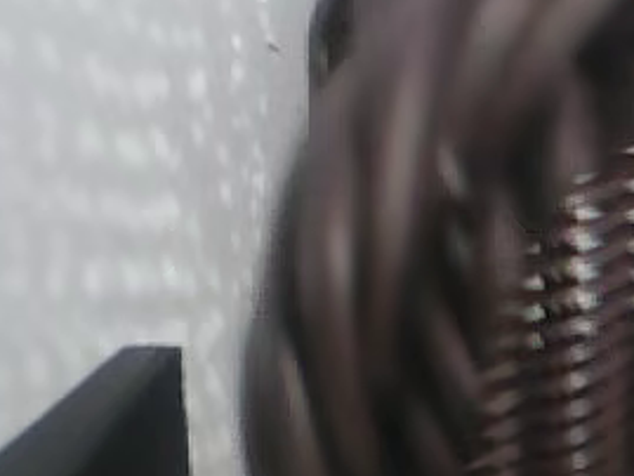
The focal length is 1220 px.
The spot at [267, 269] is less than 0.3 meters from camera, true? yes
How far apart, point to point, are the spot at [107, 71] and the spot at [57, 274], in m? approx. 0.033 meters
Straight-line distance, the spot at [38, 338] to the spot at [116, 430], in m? approx. 0.098 meters
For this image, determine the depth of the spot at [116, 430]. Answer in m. approx. 0.101 meters
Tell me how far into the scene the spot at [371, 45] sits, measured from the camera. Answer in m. approx. 0.186 meters
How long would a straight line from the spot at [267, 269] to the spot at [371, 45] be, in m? approx. 0.042 meters
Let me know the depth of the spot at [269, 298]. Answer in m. approx. 0.205 meters
